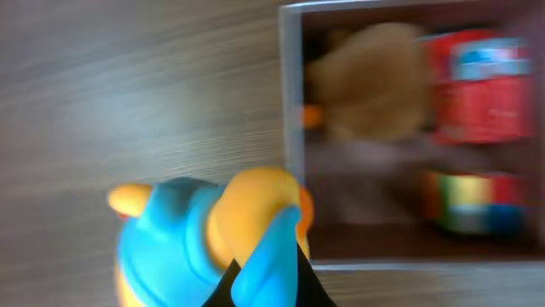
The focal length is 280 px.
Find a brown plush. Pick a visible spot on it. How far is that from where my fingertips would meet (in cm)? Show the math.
Where the fingertips would meet: pixel (270, 251), depth ≈ 9.5 cm
Brown plush: pixel (375, 81), depth ≈ 20.1 cm
Ahead = object depth − fingertip depth = 20.1 − 9.5 = 10.6 cm
Right of the fingertips ≈ 7.5 cm
Down from the fingertips ≈ -8.6 cm
Total distance = √(ahead² + right² + down²) = √(10.6² + 7.5² + (-8.6)²) = 15.6 cm
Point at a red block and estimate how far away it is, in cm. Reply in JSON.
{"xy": [481, 89], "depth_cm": 20.5}
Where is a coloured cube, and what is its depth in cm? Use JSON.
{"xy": [473, 200], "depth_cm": 22.9}
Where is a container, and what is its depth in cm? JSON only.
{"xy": [294, 128], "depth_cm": 20.3}
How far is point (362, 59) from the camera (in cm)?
20.1
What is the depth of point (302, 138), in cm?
28.8
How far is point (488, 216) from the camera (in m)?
0.229
